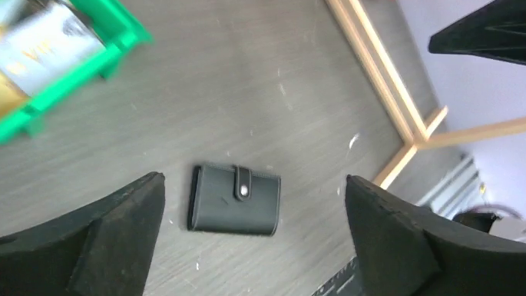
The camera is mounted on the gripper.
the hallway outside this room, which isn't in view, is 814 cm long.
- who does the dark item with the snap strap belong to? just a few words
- can't tell from a photo
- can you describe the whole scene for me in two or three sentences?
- a dark, wallet-like item with a small snap strap lies on a grey, wood-look floor between two black gripper fingers. part of a green container with some things in it shows at the upper left. light wooden bars and some dark cables are over on the right.
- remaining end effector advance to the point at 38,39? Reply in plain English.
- Roughly 18.1 centimeters.
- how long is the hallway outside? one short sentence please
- the hallway is 814 cm long.
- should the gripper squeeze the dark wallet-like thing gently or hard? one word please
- gently
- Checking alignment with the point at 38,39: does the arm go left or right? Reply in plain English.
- The answer is left.
